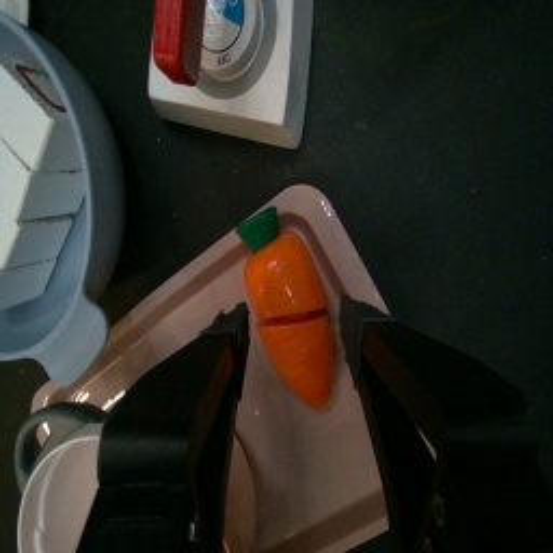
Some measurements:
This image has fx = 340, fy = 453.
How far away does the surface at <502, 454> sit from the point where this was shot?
6.1 cm
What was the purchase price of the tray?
The price of the tray cannot be determined from the photo.
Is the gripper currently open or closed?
The gripper is open.
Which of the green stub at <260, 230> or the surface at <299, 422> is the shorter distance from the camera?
The green stub at <260, 230>
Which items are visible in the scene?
Toy carrot, pink tray, cup, blue-grey bowl, white blocks, white device with dial, red object, black gripper.
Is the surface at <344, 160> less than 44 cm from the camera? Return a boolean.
True
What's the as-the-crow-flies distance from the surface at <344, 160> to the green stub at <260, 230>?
5.7 cm
